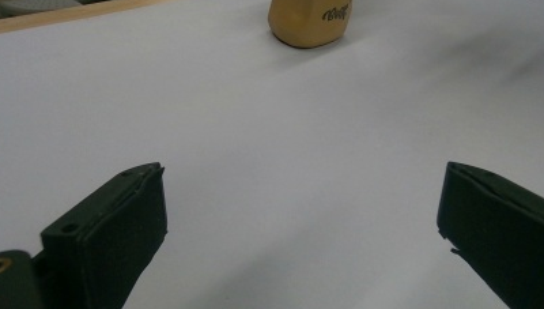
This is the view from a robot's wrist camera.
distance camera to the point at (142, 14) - 33.4 cm
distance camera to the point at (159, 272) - 13.8 cm
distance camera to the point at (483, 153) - 20.9 cm
